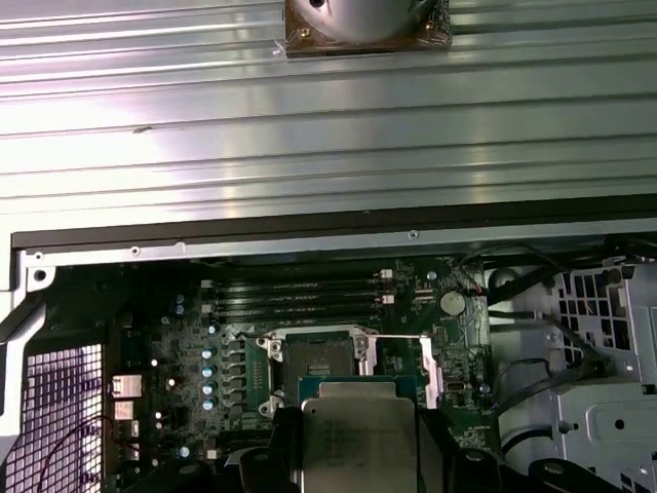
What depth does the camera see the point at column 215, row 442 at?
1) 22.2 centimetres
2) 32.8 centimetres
2) 32.8 centimetres
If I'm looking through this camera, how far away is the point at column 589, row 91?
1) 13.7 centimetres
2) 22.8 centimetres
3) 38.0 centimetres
3) 38.0 centimetres
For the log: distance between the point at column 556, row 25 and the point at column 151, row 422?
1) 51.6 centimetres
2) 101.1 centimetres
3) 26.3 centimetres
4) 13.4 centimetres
1) 51.6 centimetres
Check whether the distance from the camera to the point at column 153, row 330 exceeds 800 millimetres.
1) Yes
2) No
2) No
